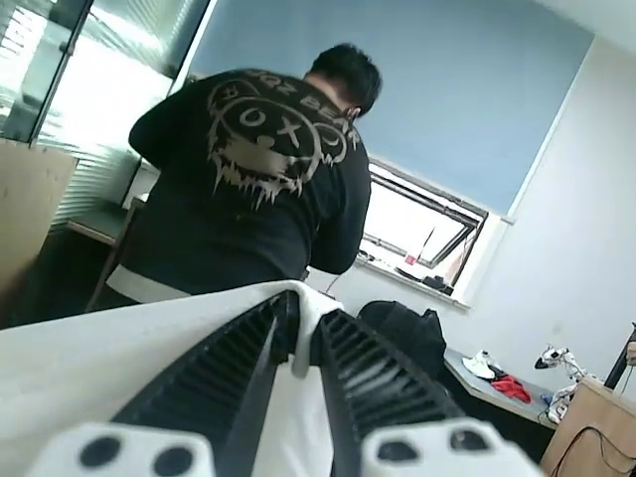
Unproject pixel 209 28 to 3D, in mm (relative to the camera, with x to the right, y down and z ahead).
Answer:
(-480, -945, 2099)

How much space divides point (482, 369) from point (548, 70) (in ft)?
4.779

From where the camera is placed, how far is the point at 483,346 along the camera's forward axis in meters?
2.283

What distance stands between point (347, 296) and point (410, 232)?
459mm

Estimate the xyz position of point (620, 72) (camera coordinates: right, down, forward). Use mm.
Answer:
(1530, -796, 2237)

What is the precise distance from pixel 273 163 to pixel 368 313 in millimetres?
1396

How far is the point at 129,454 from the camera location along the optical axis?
7.1cm

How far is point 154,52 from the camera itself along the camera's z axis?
174.8 cm

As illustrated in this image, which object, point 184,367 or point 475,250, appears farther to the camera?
point 475,250

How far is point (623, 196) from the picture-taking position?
7.447 ft

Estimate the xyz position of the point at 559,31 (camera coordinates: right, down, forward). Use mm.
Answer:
(1196, -972, 2186)

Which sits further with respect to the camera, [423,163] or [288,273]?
[423,163]

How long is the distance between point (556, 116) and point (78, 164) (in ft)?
6.991

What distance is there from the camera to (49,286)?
178.2 centimetres

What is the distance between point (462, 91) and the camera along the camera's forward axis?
2.179 m

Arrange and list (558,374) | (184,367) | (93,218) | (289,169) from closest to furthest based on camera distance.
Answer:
(184,367), (289,169), (93,218), (558,374)

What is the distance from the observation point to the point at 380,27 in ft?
7.010

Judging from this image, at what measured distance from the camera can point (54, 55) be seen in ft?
4.058

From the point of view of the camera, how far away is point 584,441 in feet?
5.101

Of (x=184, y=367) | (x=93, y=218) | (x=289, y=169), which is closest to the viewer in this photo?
(x=184, y=367)

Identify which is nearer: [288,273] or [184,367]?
[184,367]

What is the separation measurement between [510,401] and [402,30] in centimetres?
169.0

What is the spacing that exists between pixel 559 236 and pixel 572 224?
0.087 m
